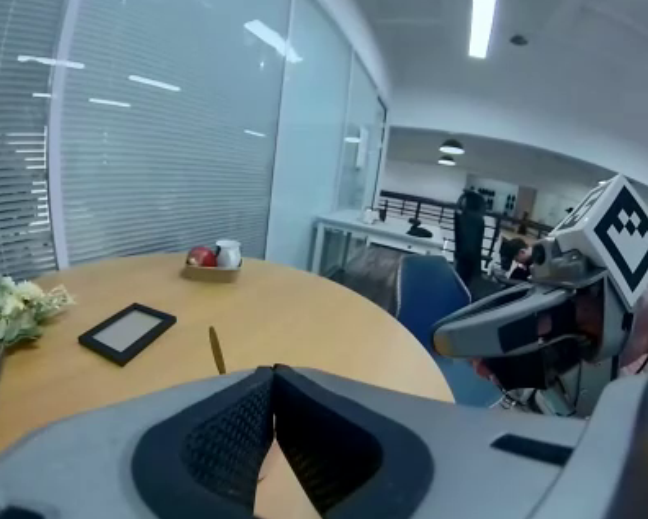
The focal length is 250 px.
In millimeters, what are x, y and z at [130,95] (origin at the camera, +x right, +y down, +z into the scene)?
(-584, -526, 525)

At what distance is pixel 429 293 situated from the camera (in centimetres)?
98.1

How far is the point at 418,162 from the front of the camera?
177.16 inches

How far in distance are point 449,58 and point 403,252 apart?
320.2 cm

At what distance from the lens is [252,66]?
3.158ft

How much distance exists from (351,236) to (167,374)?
2826 millimetres

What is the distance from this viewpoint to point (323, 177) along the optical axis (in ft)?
6.607

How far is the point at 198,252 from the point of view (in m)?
0.627

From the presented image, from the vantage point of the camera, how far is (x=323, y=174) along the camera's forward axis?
6.557ft

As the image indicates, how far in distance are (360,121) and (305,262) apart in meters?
1.744

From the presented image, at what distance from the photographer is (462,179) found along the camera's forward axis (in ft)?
14.418

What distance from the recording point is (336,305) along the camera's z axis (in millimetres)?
654

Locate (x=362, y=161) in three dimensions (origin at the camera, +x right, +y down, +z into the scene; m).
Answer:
(0.505, -1.201, 2.975)

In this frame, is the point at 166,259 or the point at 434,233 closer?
the point at 166,259

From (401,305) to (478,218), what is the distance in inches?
44.40

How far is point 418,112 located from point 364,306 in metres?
4.228

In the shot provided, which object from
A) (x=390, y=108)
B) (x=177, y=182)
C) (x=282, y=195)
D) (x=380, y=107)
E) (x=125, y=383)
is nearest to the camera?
(x=125, y=383)

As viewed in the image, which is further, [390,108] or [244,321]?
[390,108]

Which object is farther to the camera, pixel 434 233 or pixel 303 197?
pixel 434 233

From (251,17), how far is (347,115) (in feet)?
4.845

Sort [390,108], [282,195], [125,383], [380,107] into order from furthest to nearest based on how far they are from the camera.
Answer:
1. [390,108]
2. [380,107]
3. [282,195]
4. [125,383]

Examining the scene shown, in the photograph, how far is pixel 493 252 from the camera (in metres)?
4.043

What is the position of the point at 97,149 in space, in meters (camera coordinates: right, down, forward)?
(-0.653, -0.329, 0.491)
